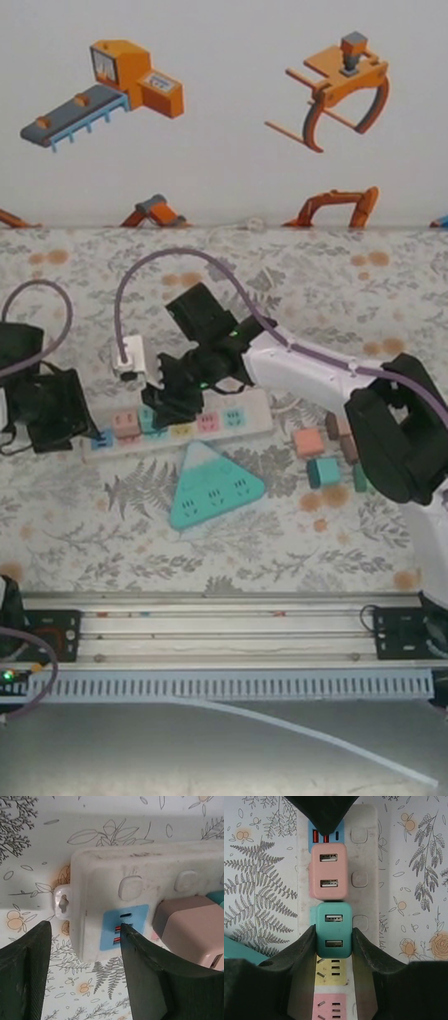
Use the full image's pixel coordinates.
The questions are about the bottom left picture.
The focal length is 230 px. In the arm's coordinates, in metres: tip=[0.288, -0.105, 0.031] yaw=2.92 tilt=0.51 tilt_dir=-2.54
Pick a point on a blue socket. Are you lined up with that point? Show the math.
Blue socket: pixel (136, 916)
Spot straight below the gripper: (85, 926)
Offset right in the picture ≈ 0.034 m
Offset up in the picture ≈ 0.005 m
Picture right, in the arm's axes = (cos(yaw), sin(yaw)) = (cos(2.92), sin(2.92)) = (-0.976, 0.220)
Picture up, in the arm's axes = (-sin(yaw), cos(yaw)) = (-0.220, -0.976)
Move = offset right * picture right + offset up * picture up = 0.034 * (-0.976, 0.220) + 0.005 * (-0.220, -0.976) = (-0.034, 0.003) m
Target = tip + move = (0.288, -0.105) + (-0.034, 0.003) = (0.254, -0.102) m
Distance to move = sqrt((-0.034)^2 + 0.003^2) = 0.034 m
Lined up (within 0.02 m)? 0.034 >= 0.02, so no
